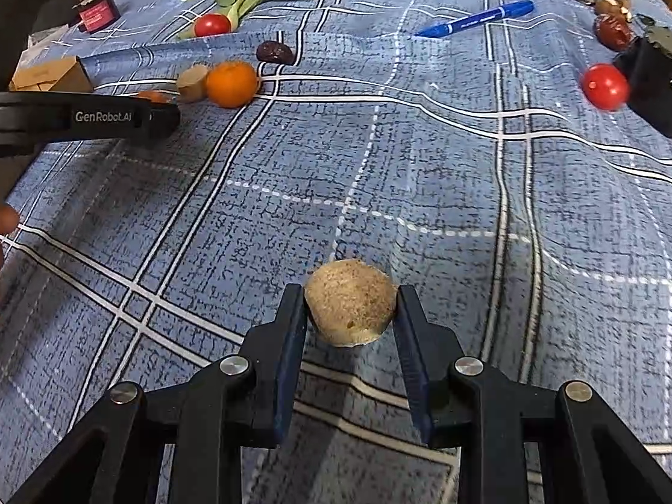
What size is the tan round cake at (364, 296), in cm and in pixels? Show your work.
Real span ≈ 2.8 cm
Opposite edges: (313, 315), (397, 285)
Apparent span = sqrt((397 - 313)^2 + (315 - 285)^2) = 89 px
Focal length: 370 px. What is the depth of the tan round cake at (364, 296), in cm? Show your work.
Distance = focal length * real span / apparent span = 370 * 2.8 / 89 = 11.6 cm
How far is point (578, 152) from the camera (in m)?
0.164
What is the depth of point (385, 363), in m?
0.119
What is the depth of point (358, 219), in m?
0.159
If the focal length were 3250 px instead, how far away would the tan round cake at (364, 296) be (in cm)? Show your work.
Distance = focal length * real span / apparent span = 3250 * 2.8 / 89 = 102.2 cm
